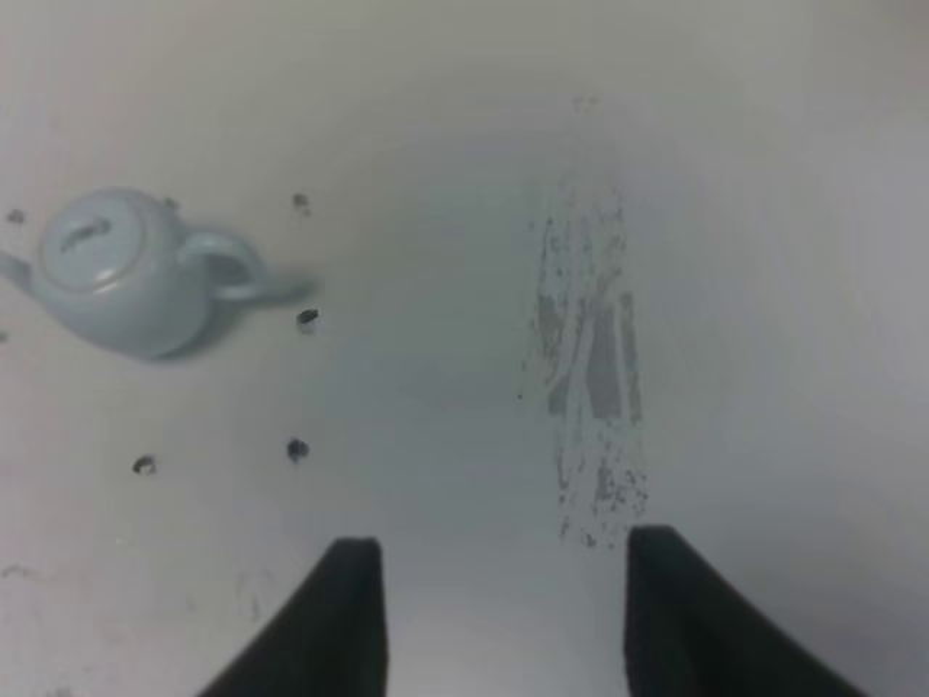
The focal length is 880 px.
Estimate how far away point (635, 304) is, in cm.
42.0
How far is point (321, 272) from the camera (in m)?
0.447
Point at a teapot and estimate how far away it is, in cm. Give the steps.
Pixel: (124, 283)
Edge pixels: (111, 350), (179, 215)
Size in the image = sqrt((179 - 111)**2 + (350 - 215)**2) = 151 px
Physical size ~ 6.9 cm
Depth = focal length * physical size / size in the image = 880 * 6.9 / 151 = 40.2 cm
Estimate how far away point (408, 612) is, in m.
0.378
